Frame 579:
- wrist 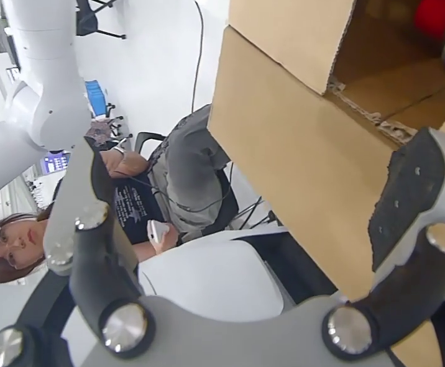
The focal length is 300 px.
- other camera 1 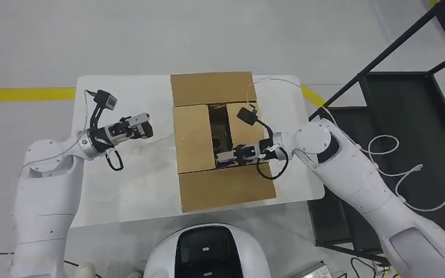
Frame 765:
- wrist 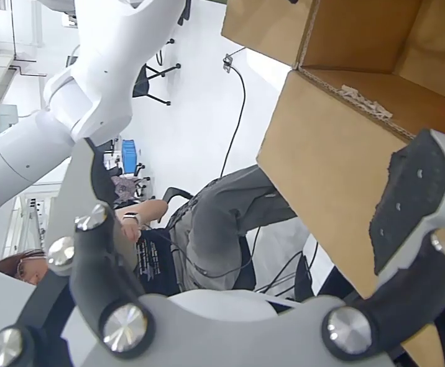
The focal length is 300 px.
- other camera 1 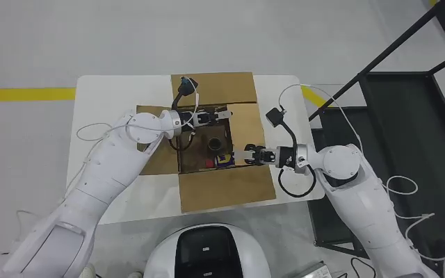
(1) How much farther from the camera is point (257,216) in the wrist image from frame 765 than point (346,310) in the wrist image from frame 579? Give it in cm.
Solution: 93.1
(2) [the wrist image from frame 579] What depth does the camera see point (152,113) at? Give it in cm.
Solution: 310.4
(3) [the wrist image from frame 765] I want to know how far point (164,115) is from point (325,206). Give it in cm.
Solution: 359.7
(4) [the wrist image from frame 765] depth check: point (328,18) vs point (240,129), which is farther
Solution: point (240,129)
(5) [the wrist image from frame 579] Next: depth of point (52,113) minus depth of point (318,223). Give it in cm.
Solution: 26.3
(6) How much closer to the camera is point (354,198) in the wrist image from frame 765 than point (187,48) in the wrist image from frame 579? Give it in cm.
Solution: 181.8
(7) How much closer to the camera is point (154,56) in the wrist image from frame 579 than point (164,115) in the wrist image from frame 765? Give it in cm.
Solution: 104.9
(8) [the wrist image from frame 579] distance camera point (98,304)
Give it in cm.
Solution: 7.4
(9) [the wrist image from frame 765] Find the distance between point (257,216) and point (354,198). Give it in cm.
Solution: 76.7
